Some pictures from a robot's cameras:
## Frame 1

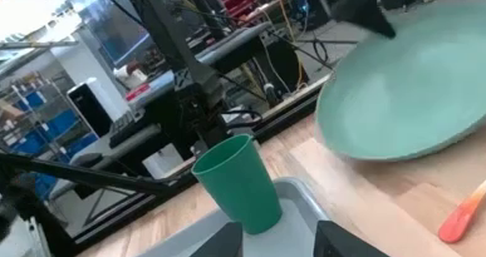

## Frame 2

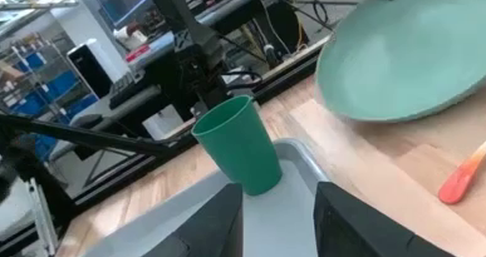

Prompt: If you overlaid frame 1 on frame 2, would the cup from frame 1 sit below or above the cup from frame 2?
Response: below

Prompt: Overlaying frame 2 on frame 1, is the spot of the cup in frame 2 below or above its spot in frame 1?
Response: above

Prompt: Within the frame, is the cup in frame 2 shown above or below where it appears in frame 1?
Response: above

